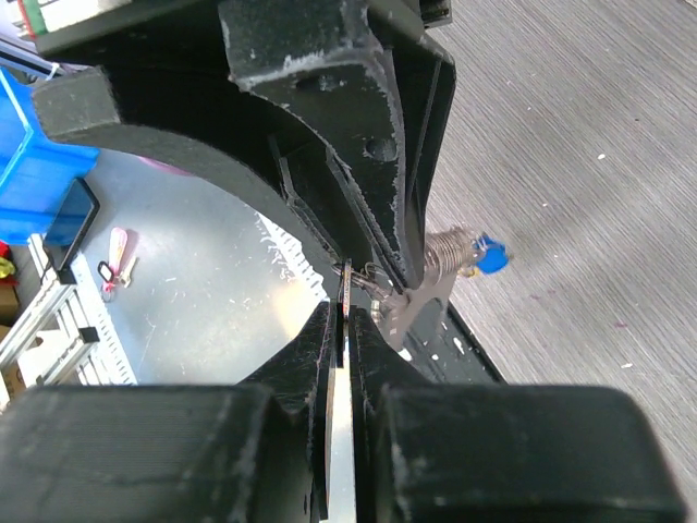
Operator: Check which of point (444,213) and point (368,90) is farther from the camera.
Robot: point (444,213)
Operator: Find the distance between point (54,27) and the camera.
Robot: approx. 7.1 cm
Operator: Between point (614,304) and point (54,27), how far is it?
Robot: approx. 41.9 cm
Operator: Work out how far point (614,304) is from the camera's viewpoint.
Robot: approx. 37.2 cm
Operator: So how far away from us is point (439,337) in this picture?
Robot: approx. 44.2 cm
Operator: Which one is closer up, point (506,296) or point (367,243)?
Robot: point (367,243)
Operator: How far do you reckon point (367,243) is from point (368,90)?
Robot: approx. 8.6 cm
